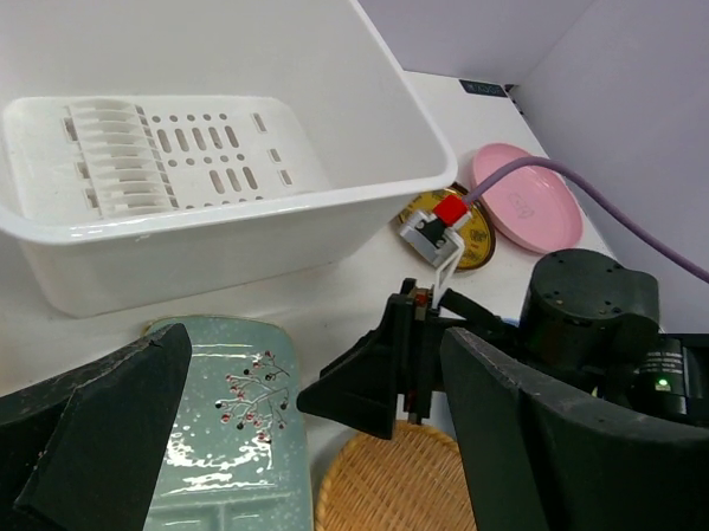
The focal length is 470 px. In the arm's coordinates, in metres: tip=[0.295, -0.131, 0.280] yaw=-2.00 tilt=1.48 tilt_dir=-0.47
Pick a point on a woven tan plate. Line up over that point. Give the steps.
Woven tan plate: pixel (394, 499)
Going straight down, the gripper lands at: (186, 482)
Error right in the image ~ 0.172 m
Error up in the image ~ -0.001 m
Image right, in the arm's axes = (cos(yaw), sin(yaw)) = (cos(-2.00), sin(-2.00)) = (-0.416, -0.909)
Image up, in the arm's axes = (-sin(yaw), cos(yaw)) = (0.909, -0.416)
Move = error right * image right + error up * image up = 0.172 * (-0.416, -0.909) + (-0.001) * (0.909, -0.416) = (-0.072, -0.156) m
Target = tip + move = (0.295, -0.131) + (-0.072, -0.156) = (0.223, -0.287) m
Distance to move = sqrt((-0.072)**2 + (-0.156)**2) = 0.172 m
Lined up to begin with (within 0.02 m)? 0.172 >= 0.02, so no
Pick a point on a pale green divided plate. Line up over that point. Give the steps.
Pale green divided plate: pixel (232, 502)
Going straight down, the gripper lands at: (186, 482)
Error right in the image ~ 0.037 m
Error up in the image ~ -0.011 m
Image right, in the arm's axes = (cos(yaw), sin(yaw)) = (cos(-2.00), sin(-2.00)) = (-0.416, -0.909)
Image up, in the arm's axes = (-sin(yaw), cos(yaw)) = (0.909, -0.416)
Move = error right * image right + error up * image up = 0.037 * (-0.416, -0.909) + (-0.011) * (0.909, -0.416) = (-0.025, -0.029) m
Target = tip + move = (0.295, -0.131) + (-0.025, -0.029) = (0.270, -0.160) m
Distance to move = sqrt((-0.025)**2 + (-0.029)**2) = 0.038 m
Lined up to begin with (within 0.02 m)? 0.038 >= 0.02, so no
